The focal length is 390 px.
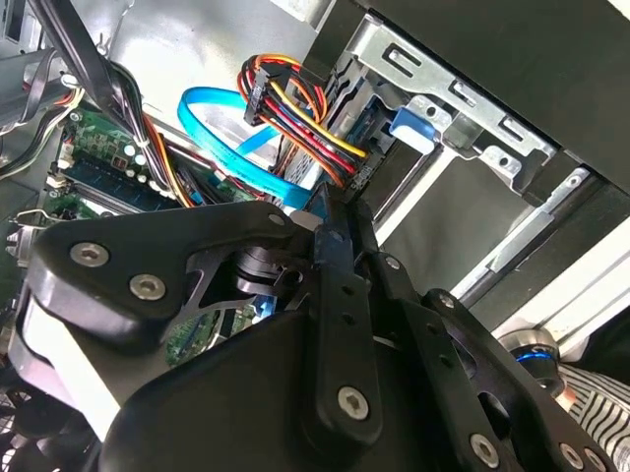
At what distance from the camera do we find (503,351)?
10.6 centimetres

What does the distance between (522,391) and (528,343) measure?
1.211 ft

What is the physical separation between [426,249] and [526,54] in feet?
0.48

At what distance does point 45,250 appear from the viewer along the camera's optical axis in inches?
2.63

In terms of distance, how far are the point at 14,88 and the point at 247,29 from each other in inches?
5.64

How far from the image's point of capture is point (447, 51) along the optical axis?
113 millimetres

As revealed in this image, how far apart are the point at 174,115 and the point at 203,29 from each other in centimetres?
6.6

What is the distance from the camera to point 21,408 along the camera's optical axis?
30.8 centimetres

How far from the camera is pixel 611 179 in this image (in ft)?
0.44

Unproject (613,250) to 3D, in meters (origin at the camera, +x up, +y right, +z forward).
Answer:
(-0.015, 0.283, 0.364)

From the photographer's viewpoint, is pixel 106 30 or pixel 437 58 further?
pixel 106 30

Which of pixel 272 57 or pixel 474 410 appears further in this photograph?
pixel 272 57

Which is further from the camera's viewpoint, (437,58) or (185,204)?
(185,204)

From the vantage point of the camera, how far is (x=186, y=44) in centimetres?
27.0

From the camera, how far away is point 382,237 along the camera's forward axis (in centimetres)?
17.1

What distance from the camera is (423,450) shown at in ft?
0.23

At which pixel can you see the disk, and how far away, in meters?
(414,128), 0.137 meters

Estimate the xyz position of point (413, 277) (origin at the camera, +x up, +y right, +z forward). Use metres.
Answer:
(-0.028, 0.064, 0.247)
